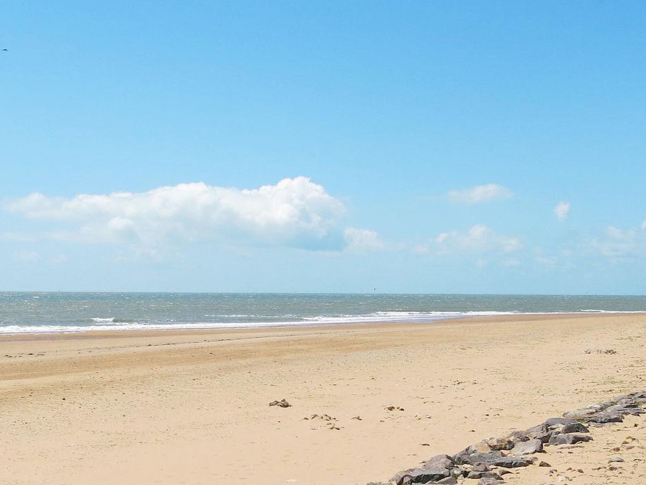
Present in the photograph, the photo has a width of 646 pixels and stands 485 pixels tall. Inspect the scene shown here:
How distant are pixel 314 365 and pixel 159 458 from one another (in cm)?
1424

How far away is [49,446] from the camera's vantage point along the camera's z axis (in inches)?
547

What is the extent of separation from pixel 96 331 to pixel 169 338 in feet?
27.4

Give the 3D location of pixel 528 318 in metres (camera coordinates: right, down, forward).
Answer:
(16.31, 6.38, 72.95)

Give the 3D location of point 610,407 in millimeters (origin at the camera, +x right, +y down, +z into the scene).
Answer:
(4454, 2637, 14268)

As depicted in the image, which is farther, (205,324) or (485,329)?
(205,324)

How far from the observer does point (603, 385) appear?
19155 millimetres

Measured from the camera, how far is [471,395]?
18376 millimetres

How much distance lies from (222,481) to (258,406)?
670 centimetres

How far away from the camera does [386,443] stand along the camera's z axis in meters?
13.3

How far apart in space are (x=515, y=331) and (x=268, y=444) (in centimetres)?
3552

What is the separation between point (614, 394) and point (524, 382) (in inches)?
132

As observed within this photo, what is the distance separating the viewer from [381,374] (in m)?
23.4

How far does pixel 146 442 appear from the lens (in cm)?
1409

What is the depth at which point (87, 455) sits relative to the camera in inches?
517

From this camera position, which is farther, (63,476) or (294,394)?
(294,394)

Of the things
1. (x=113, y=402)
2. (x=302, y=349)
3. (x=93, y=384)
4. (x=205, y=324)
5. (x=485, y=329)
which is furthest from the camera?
(x=205, y=324)

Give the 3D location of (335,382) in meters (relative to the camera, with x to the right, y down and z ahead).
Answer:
(0.27, 3.55, 21.64)

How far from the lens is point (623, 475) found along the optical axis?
9.67 meters

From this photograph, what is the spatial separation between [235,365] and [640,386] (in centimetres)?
1277

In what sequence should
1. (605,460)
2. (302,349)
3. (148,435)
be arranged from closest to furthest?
(605,460) → (148,435) → (302,349)

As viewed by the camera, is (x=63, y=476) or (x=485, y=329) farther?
(x=485, y=329)

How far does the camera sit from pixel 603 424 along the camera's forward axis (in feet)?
42.1
